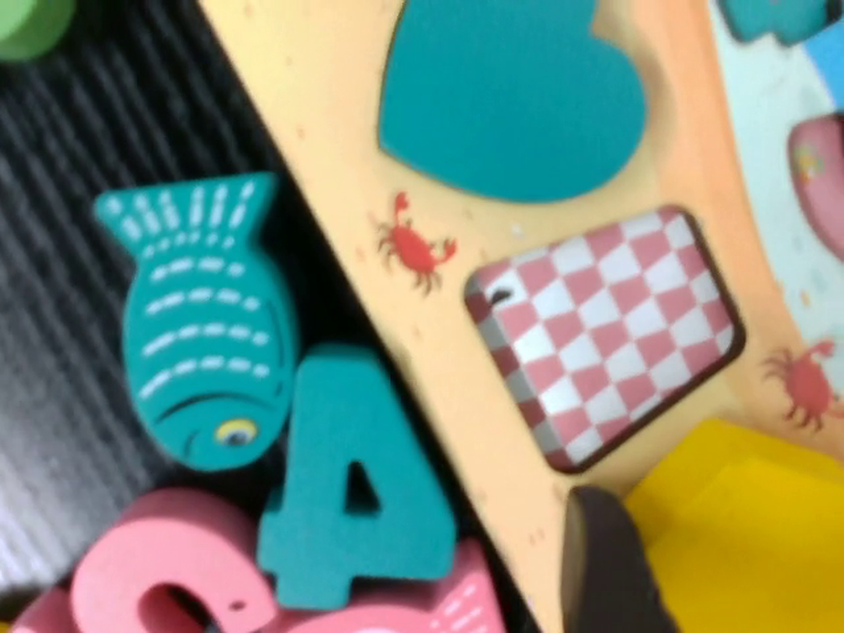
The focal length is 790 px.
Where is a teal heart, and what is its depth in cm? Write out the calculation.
Position in the image: (509, 86)
Opposite edges: (383, 100), (644, 100)
Apparent size = 644 − 383 = 261 px
True size ≈ 3.4 cm
Distance = focal length × true size / apparent size = 790 × 3.4 / 261 = 10.3 cm
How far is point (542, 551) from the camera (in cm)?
12.1
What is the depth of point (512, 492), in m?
0.119
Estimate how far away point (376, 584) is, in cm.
12.2
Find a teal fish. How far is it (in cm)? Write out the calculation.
Position in the image: (197, 331)
Opposite edges: (183, 184), (227, 468)
Apparent size = √((227 − 183)² + (468 − 184)²) = 287 px
True size ≈ 3.9 cm
Distance = focal length × true size / apparent size = 790 × 3.9 / 287 = 10.7 cm
